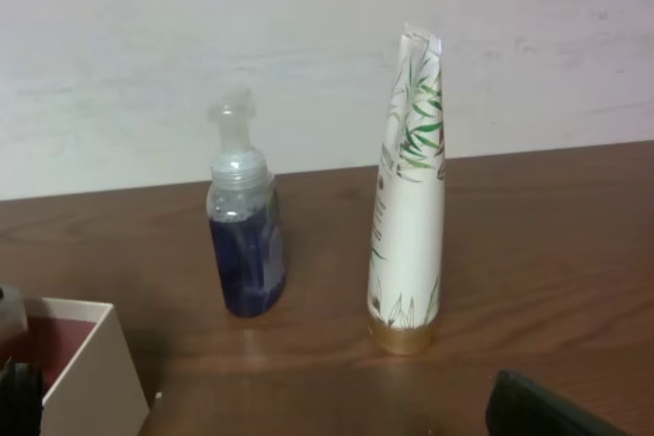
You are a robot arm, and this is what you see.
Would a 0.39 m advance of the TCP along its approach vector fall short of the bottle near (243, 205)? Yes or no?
no
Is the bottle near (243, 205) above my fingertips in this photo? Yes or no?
yes
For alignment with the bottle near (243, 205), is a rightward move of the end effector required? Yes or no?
no
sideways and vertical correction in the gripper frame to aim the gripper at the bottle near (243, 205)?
left: 0.015 m, down: 0.043 m
